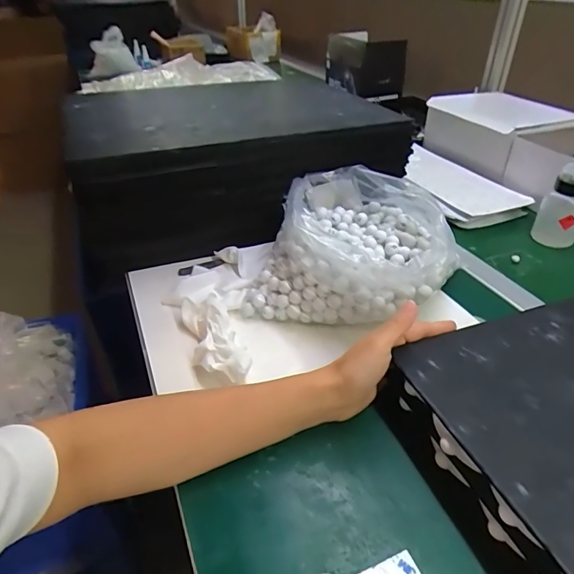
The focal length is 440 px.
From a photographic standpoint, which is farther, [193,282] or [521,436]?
[193,282]

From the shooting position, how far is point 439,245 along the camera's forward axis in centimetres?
44.9

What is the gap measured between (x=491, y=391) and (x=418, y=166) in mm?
674

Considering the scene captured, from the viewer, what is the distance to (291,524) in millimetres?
335

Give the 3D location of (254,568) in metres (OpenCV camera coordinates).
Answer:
(-0.023, 0.199, 0.310)

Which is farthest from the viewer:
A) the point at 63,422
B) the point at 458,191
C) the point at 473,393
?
the point at 458,191

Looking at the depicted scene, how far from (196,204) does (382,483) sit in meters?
0.44

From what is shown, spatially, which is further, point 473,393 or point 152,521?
point 152,521

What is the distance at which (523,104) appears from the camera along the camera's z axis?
1135mm

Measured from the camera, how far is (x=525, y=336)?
1.393ft

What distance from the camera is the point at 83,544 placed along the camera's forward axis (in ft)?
2.75

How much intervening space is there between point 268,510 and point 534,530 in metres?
0.18

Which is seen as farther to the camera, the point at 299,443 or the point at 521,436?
the point at 299,443

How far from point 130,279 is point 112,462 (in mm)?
300

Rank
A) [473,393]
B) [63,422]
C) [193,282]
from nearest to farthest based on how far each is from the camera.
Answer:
[63,422] → [473,393] → [193,282]

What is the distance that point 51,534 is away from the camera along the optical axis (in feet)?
2.71

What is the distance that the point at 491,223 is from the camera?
2.470 ft

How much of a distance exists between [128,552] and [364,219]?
2.570 ft

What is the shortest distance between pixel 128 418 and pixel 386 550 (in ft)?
0.72

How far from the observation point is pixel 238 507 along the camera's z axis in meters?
0.34

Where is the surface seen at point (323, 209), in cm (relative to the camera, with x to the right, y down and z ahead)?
(5.2, -10.8, 61.4)

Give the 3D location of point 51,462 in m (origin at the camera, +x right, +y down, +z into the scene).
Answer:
(-0.162, 0.121, 0.301)

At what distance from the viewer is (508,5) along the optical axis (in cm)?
101.5
